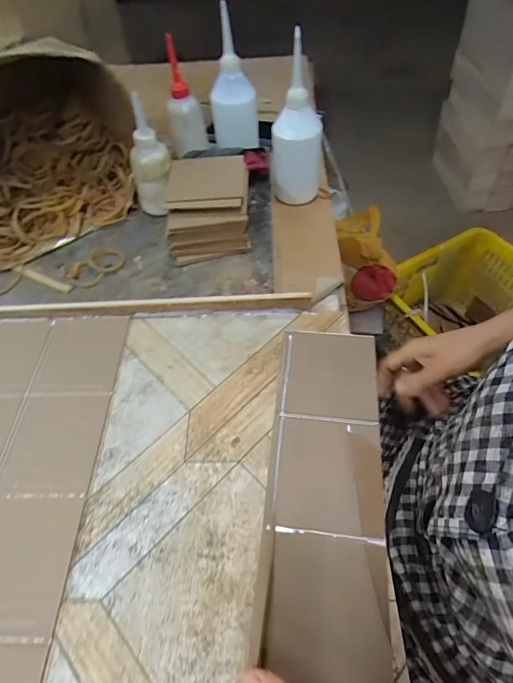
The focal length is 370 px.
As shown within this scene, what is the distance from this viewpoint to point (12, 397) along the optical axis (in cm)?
42.8

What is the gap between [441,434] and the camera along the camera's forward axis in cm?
38.4

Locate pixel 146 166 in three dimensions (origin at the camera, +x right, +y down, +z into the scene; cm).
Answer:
(-15.5, -24.6, 52.5)

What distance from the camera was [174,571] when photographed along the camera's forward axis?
1.054ft

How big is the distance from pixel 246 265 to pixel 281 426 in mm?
234

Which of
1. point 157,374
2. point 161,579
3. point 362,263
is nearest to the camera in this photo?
point 161,579

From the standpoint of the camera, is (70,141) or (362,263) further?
(362,263)

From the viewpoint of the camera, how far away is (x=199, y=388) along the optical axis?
418 millimetres

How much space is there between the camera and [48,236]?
0.559 meters

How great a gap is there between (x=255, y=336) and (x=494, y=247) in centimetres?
99.6

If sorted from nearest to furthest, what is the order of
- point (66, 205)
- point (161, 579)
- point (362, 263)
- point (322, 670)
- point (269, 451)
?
point (322, 670) → point (161, 579) → point (269, 451) → point (66, 205) → point (362, 263)

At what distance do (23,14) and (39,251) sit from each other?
1.109 m

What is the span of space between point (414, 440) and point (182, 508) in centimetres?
27.3

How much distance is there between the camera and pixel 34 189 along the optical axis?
1.874 feet

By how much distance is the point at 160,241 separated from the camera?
0.560 meters

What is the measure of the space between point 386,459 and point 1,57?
640 millimetres

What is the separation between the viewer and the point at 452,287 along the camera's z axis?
126.9 cm

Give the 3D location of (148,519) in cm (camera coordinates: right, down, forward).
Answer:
(-10.0, 16.6, 34.6)

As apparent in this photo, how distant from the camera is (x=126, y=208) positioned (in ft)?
1.882

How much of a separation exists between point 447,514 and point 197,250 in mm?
415

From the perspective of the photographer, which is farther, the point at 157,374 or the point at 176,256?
the point at 176,256

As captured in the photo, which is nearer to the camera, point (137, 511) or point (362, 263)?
point (137, 511)

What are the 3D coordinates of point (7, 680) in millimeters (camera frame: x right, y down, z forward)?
(-189, 258, 284)
